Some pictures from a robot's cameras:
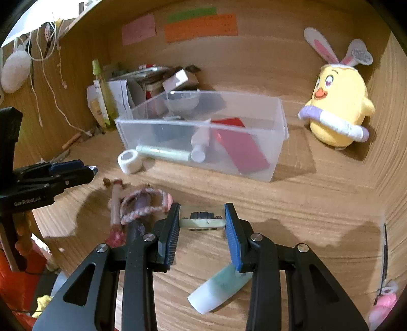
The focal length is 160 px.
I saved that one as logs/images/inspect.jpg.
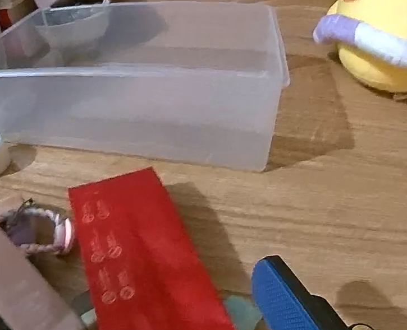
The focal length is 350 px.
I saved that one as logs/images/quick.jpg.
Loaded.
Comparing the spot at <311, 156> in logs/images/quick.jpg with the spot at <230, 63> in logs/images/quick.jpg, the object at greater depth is the spot at <230, 63> in logs/images/quick.jpg.
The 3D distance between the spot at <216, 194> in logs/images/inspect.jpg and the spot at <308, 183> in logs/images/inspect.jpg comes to 13.6 centimetres.
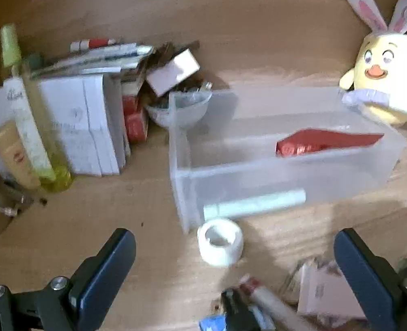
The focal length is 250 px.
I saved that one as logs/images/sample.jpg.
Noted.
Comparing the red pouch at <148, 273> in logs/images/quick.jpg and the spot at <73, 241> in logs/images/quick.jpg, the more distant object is the spot at <73, 241> in logs/images/quick.jpg.
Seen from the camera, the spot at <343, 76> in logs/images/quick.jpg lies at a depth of 36.0 centimetres.
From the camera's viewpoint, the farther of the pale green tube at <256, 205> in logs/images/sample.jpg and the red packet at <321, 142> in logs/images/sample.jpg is the red packet.
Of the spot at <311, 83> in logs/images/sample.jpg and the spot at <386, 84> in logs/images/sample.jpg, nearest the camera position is the spot at <386, 84> in logs/images/sample.jpg.
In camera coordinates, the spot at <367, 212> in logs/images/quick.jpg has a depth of 22.0 centimetres.
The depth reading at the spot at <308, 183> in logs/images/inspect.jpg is 18.7 centimetres.
